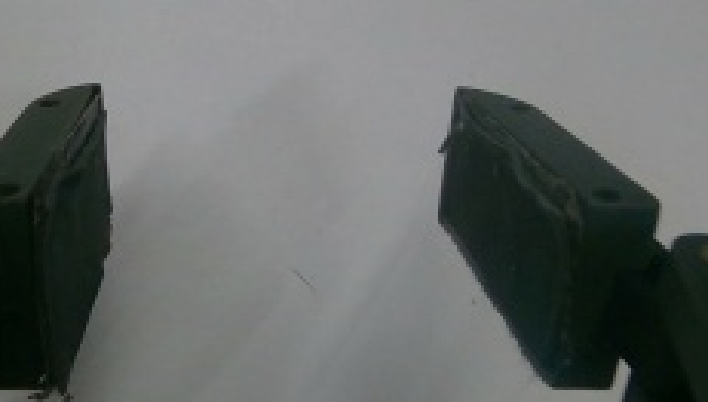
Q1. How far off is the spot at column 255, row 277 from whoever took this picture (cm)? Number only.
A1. 12.8

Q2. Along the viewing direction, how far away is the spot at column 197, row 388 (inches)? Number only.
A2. 4.7

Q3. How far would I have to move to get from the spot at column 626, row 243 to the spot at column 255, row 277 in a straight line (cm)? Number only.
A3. 6.9

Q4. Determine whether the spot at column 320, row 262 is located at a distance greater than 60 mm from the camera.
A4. Yes

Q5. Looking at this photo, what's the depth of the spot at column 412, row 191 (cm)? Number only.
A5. 14.6

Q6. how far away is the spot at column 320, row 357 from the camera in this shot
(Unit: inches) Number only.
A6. 5.1

